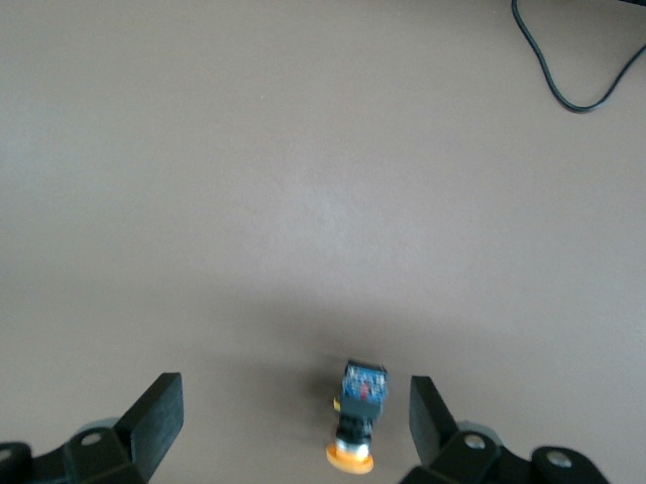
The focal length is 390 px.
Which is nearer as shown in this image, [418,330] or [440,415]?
[440,415]

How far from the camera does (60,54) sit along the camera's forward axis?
0.368 m

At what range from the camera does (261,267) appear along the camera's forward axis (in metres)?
0.347

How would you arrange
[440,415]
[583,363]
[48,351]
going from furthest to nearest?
1. [48,351]
2. [583,363]
3. [440,415]

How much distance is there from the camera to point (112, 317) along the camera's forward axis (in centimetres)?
35.1

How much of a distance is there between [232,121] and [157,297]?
0.174 meters

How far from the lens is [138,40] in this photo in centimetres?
36.5

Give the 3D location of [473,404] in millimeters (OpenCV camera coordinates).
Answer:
(127, 138, 332)

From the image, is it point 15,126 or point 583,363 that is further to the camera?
point 15,126

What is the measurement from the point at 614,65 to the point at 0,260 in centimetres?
58.4

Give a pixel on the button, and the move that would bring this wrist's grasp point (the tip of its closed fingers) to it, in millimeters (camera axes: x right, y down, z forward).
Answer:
[358, 424], offset (37, 83, 144)

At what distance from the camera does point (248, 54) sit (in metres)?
0.359

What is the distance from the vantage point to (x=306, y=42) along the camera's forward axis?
0.357 meters

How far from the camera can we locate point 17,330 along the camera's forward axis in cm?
35.4

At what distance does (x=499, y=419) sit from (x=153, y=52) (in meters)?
0.453

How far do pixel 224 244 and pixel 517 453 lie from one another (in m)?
0.310

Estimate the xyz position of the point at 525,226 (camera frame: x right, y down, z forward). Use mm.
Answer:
(174, -15, 338)

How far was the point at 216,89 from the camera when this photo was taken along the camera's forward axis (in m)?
0.358
